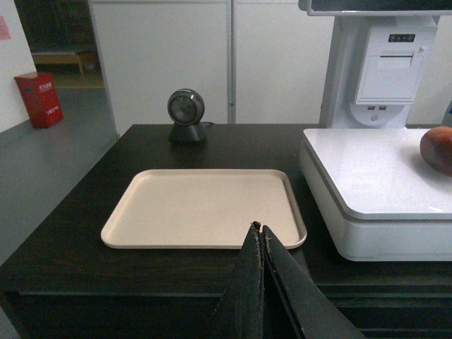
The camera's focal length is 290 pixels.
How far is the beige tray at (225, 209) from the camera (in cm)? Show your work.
Real size ≈ 30.6 cm
Endpoints: (114, 209), (298, 209)
Size in pixels = 298 - 114 = 184 px
Distance = focal length × real size / size in pixels = 290 × 30.6 / 184 = 48.2 cm
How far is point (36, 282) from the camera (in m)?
0.359
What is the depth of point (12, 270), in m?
0.374
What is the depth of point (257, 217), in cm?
46.2
